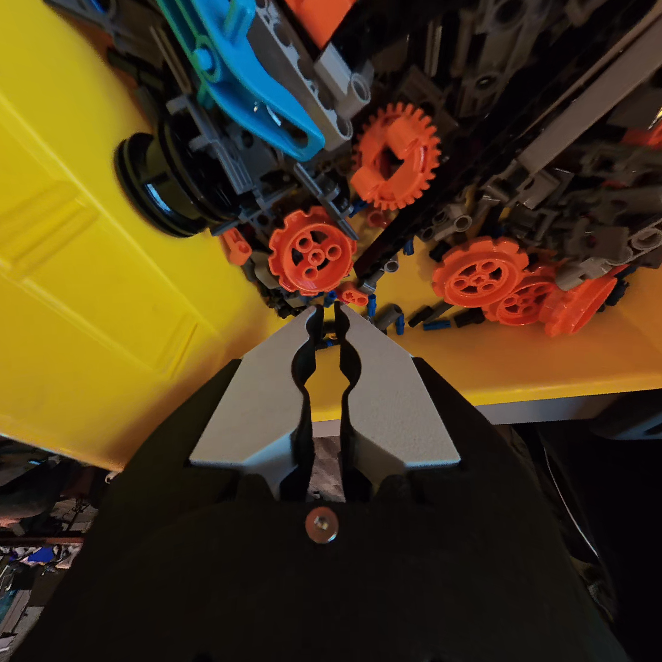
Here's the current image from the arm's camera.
**The spot at pixel (561, 83) and the spot at pixel (175, 303): which one is nearer to the camera? Return JSON.**
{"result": "spot at pixel (561, 83)"}

**Camera-to-spot at pixel (76, 162) range? In millimeters, please. Return JSON.**
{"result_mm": 69}

**Which one is closer to the lens, the spot at pixel (399, 172) or the spot at pixel (213, 84), in this image? Return JSON.**
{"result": "spot at pixel (213, 84)"}

**What's the distance to the spot at pixel (533, 173) from the camera position? In millimeters, please. Return JSON.**
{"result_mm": 91}

